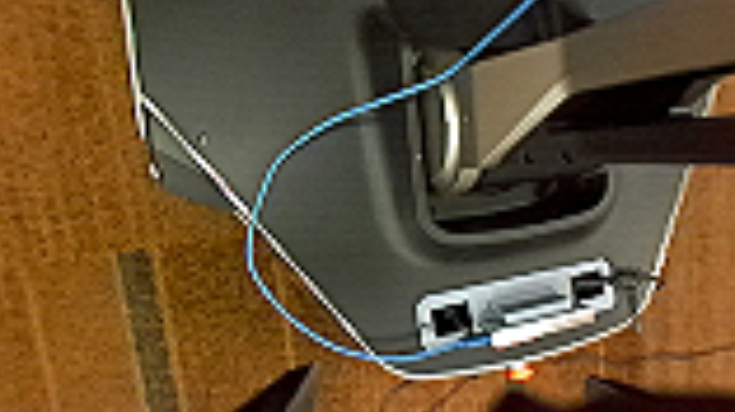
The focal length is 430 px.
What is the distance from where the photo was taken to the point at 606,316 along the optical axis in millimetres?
457

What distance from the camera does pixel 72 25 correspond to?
60.3 centimetres

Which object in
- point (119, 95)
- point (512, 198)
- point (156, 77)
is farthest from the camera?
point (119, 95)

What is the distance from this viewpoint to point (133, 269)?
2.140 feet

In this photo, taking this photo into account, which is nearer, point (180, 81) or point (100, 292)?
point (180, 81)

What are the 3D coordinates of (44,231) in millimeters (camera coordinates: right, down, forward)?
(-467, 37, 621)

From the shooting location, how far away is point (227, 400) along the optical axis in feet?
2.313

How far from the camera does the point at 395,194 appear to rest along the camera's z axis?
0.391 meters

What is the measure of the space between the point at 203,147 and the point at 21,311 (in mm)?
487

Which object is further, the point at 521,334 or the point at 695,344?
the point at 695,344

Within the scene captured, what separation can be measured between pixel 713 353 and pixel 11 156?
4.572ft

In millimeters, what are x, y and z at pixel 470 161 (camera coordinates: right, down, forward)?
(79, -34, 323)

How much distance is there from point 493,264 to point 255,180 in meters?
0.246

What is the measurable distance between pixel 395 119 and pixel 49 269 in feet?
1.880

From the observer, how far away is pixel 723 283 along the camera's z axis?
936 mm

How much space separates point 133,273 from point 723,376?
1249 millimetres

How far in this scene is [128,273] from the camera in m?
0.652

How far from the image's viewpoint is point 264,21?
0.383 meters

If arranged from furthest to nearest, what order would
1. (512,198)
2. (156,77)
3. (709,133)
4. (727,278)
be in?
(727,278)
(512,198)
(156,77)
(709,133)

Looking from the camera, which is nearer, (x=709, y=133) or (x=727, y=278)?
(x=709, y=133)

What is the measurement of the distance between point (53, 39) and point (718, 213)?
1273 millimetres

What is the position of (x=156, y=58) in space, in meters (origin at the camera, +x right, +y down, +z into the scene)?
(-0.179, -0.126, 0.363)

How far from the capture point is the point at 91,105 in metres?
0.618
